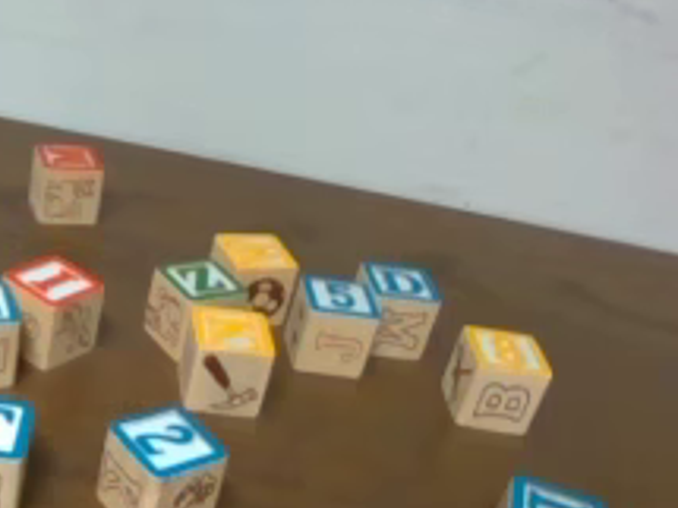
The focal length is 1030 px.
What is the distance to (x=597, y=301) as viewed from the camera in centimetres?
57.5

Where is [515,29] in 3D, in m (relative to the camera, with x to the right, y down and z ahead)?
(0.089, -0.118, 0.597)

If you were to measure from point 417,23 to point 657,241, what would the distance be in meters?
0.194

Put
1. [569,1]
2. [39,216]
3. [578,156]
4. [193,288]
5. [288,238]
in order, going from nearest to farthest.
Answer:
[193,288], [39,216], [288,238], [569,1], [578,156]

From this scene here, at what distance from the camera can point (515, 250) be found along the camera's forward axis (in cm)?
60.7

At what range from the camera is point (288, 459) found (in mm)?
384

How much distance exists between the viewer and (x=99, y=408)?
37.9 cm

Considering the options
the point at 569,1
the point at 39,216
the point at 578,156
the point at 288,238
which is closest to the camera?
the point at 39,216

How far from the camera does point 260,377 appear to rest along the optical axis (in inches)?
15.42

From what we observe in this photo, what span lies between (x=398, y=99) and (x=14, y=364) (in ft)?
1.026

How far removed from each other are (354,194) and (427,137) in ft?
0.167

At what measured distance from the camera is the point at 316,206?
0.593 meters

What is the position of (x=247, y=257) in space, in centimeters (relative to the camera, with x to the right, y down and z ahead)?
(-4.1, 0.1, 45.3)

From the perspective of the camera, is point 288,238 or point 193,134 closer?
point 288,238

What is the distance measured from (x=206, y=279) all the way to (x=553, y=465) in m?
0.156

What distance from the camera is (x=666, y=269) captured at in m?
0.636

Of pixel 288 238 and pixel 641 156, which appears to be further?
pixel 641 156

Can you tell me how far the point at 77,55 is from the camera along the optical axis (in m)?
0.587

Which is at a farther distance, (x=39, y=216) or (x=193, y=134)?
(x=193, y=134)

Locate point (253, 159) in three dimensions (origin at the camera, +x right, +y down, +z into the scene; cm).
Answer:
(-5.2, -5.6, 62.1)

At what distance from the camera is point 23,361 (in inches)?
15.37

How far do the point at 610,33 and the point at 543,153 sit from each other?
71 mm

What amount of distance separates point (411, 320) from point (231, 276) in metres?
0.082
